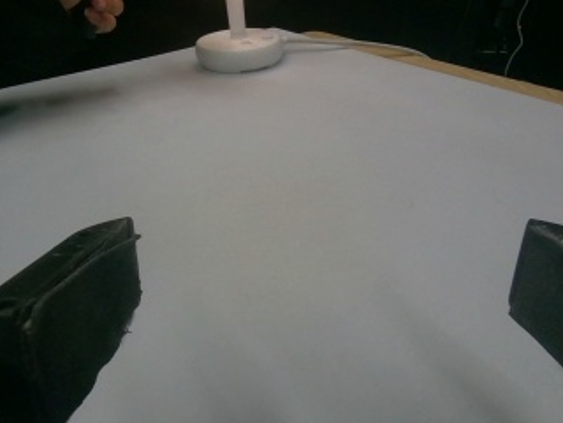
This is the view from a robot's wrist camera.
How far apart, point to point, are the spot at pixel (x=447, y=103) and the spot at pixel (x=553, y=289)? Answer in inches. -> 14 in
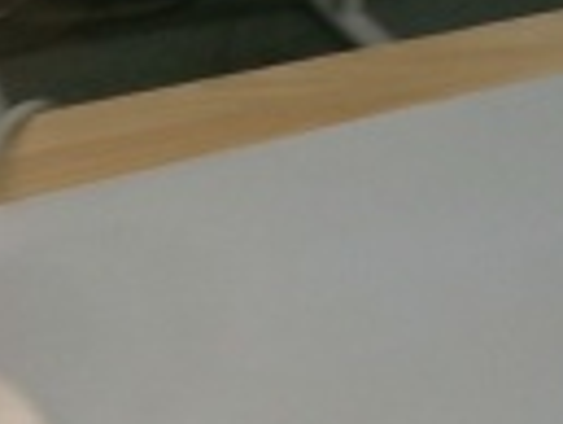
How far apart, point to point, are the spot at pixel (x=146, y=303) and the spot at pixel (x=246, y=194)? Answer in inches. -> 3 in
